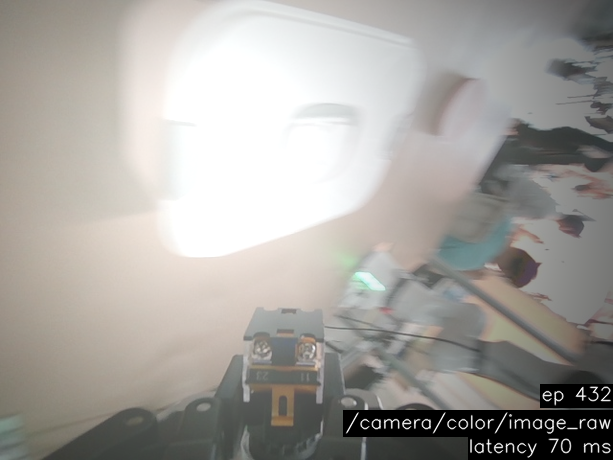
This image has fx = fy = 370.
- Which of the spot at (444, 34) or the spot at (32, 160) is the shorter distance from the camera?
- The spot at (32, 160).
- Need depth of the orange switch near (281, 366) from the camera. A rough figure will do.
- 13 cm.
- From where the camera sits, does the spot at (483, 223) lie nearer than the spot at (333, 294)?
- No.
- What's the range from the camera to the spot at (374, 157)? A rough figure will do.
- 51 cm.
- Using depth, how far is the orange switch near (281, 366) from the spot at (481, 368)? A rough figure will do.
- 94 cm.
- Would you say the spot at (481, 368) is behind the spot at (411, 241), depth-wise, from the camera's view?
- No.
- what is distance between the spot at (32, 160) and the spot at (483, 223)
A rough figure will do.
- 207 cm.
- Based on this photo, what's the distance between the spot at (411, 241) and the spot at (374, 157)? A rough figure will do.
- 94 cm.
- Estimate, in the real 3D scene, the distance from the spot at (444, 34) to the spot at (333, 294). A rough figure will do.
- 76 cm.
